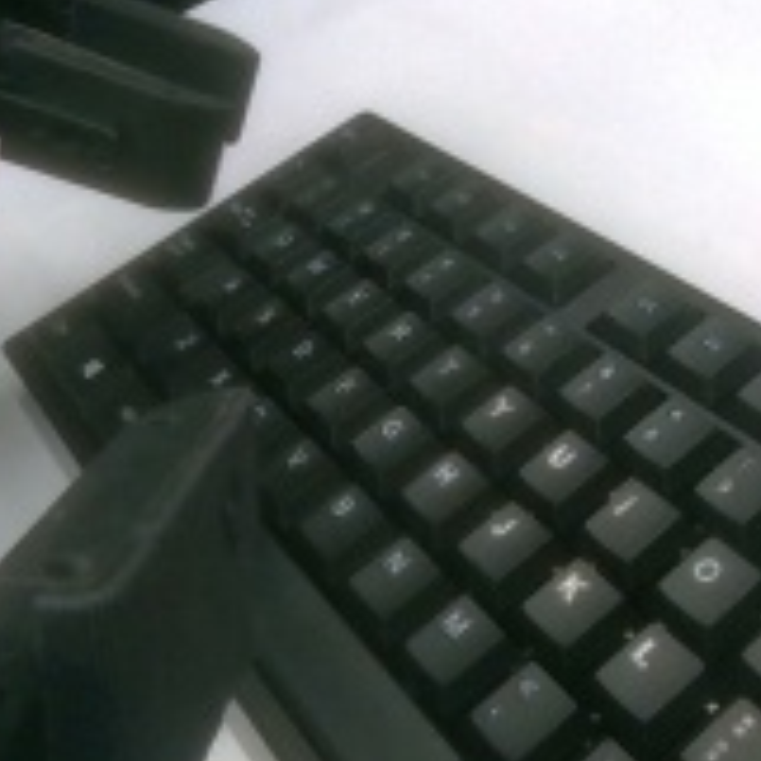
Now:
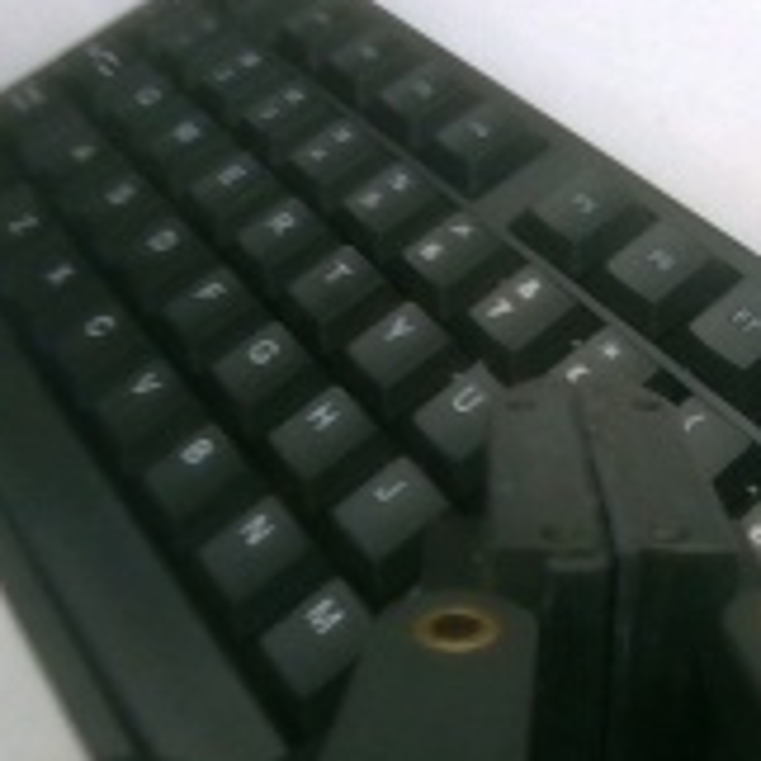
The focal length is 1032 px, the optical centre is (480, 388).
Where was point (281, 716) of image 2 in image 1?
[426, 705]
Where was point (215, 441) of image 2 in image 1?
[356, 498]
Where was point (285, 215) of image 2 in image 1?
[403, 325]
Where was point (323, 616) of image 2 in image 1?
[456, 624]
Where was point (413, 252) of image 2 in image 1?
[510, 349]
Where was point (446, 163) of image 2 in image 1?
[532, 281]
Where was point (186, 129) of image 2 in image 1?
[316, 264]
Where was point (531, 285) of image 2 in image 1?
[608, 370]
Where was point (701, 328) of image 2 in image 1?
[748, 395]
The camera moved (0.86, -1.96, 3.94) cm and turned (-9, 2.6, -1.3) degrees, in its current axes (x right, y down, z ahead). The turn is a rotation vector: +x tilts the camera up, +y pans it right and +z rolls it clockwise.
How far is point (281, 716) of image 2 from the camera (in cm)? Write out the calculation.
Match in image 1: (426, 705)
Lens distortion: small
Without the rotation = (426, 705) rotated by (9, -2.6, 1.3) degrees = (376, 533)
Shift in y = 533 - 716 = -183 px
Pixels from centre = 533 - 388 = 145 px
Depth = (focal length * move down - pixels from centre * move ahead) / shift = (1032 * (-1.96) - 145 * 3.94) / (-183) = (-2022.72 - 571.3) / (-183) = -2594.02 / (-183) = 14.2 cm
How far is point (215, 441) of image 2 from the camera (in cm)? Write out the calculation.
Match in image 1: (356, 498)
Lens distortion: small
Without the rotation = (356, 498) rotated by (9, -2.6, 1.3) degrees = (308, 332)
Shift in y = 332 - 441 = -109 px
Pixels from centre = 332 - 388 = -56 px
Depth = (focal length * move down - pixels from centre * move ahead) / shift = (1032 * (-1.96) - (-56) * 3.94) / (-109) = (-2022.72 - (-220.64)) / (-109) = -1802.08 / (-109) = 16.5 cm
